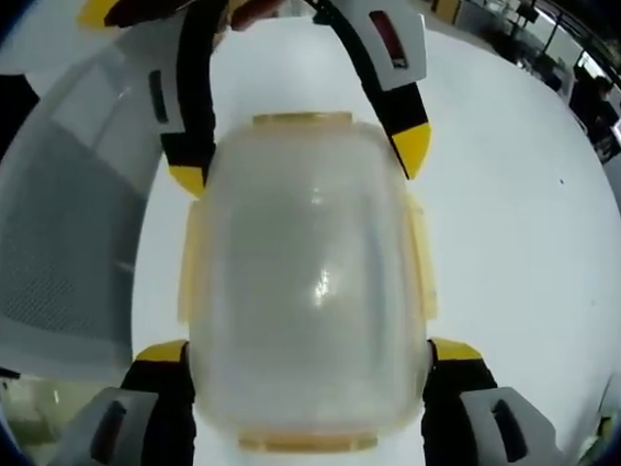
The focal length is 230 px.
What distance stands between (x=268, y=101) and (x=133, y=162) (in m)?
0.180

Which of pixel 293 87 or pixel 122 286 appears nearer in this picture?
pixel 122 286

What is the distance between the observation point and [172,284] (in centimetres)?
17.2

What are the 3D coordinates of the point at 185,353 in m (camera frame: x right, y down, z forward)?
(-0.054, 0.053, 0.081)

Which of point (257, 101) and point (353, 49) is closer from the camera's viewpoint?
point (353, 49)

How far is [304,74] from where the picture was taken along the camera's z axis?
26.3 centimetres

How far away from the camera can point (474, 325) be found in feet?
0.497

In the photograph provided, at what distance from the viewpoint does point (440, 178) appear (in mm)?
201

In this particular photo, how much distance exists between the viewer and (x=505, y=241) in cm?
17.6

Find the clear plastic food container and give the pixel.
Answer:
(309, 280)

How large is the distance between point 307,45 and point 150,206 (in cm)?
35.1

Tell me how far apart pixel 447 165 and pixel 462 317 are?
0.152 metres

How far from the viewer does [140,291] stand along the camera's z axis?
0.554 ft

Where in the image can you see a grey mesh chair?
(51, 249)

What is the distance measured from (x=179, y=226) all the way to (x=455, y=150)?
299 mm

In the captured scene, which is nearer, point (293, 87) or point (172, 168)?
point (172, 168)

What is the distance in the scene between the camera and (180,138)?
89 mm

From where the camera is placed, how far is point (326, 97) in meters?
0.242

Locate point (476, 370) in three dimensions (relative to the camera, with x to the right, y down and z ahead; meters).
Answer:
(0.067, 0.055, 0.063)
